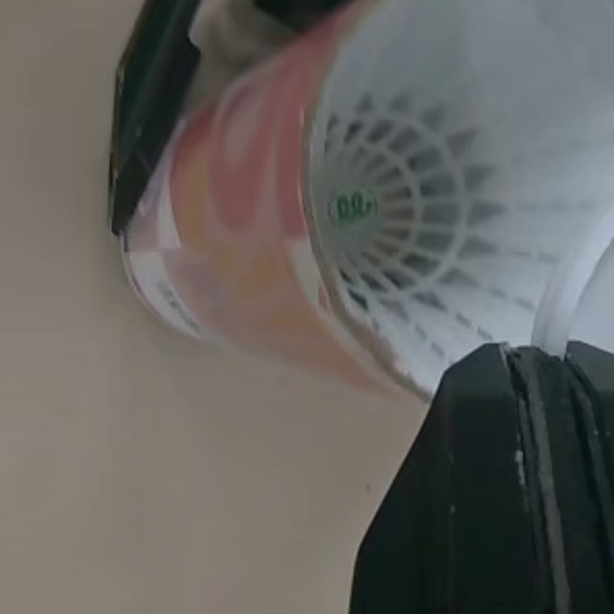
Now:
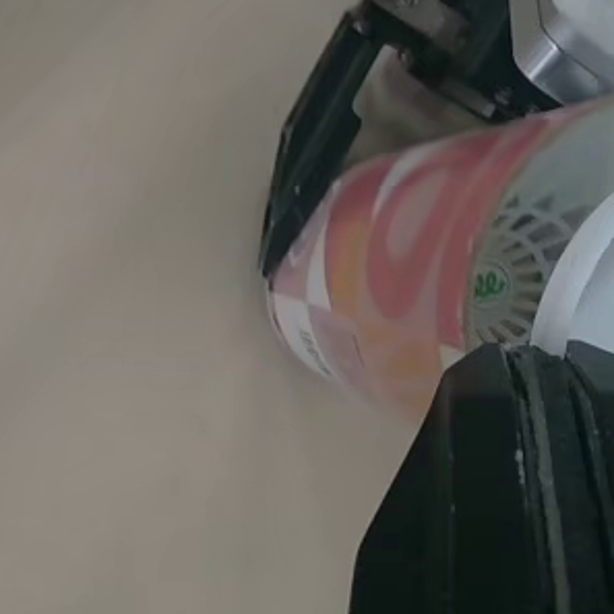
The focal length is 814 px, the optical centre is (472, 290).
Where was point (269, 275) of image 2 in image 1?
[122, 233]
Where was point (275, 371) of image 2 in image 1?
[141, 337]
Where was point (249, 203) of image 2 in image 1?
[88, 159]
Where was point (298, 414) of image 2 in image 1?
[173, 381]
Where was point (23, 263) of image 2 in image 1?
out of view
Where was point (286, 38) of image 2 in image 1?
out of view
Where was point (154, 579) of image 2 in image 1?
[31, 576]
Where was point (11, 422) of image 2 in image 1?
out of view
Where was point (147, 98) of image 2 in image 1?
out of view
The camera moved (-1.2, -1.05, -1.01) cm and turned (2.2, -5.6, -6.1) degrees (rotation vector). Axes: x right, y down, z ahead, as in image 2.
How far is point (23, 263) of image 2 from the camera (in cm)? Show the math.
In image 1: out of view, so can't triangulate
Depth: about 20.5 cm
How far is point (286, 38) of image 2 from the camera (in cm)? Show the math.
In image 1: out of view, so can't triangulate
Depth: about 22.8 cm
